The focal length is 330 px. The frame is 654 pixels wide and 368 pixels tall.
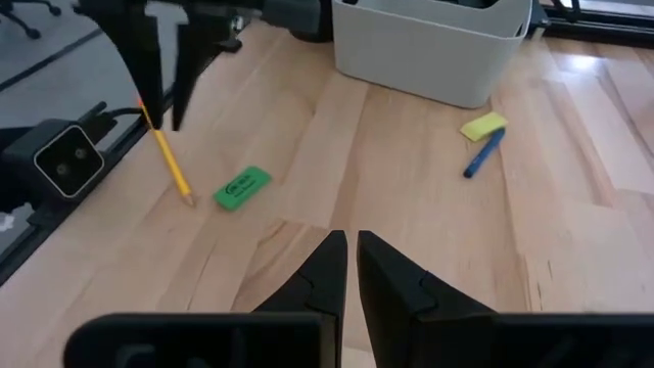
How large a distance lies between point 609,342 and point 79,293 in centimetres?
26.4

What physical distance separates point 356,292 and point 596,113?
13.69 inches

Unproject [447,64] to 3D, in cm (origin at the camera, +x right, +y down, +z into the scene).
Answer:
(12.2, -12.3, 33.1)

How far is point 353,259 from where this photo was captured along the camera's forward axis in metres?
0.233

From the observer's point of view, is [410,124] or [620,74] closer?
[410,124]

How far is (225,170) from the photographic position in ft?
0.946

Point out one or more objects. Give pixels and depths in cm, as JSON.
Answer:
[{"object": "blue pen", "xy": [480, 156], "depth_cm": 29.9}, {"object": "pencil", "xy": [173, 167], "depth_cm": 28.1}, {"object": "yellow eraser", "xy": [483, 125], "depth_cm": 33.1}]

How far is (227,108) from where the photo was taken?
34.7 centimetres

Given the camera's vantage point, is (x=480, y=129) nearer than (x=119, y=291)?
No

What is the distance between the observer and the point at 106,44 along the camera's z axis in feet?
6.928

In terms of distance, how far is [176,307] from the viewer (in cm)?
20.8

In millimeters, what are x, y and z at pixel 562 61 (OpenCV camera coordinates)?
(316, -167, 436)

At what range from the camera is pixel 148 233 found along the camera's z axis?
24.3cm

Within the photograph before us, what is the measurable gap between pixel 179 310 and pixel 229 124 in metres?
0.188

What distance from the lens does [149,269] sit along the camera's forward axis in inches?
8.82

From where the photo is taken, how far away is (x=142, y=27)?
7.61 inches

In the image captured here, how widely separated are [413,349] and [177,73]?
0.207 m

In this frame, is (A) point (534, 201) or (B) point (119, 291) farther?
(A) point (534, 201)
